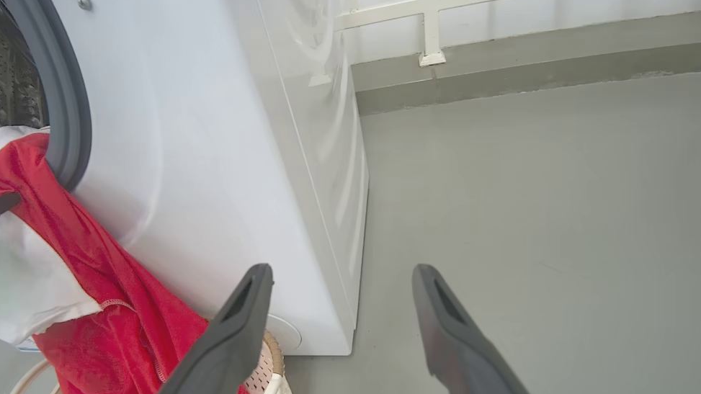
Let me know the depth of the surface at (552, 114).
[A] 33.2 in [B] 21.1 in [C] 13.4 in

[A]

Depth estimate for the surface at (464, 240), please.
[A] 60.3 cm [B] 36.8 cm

[A]

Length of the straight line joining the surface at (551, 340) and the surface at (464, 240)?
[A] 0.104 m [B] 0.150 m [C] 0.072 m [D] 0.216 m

[D]

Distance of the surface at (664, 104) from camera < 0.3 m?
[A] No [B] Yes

[A]

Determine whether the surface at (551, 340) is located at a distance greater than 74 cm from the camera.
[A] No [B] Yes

[A]

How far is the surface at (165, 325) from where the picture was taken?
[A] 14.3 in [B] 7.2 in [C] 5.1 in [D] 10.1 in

[A]

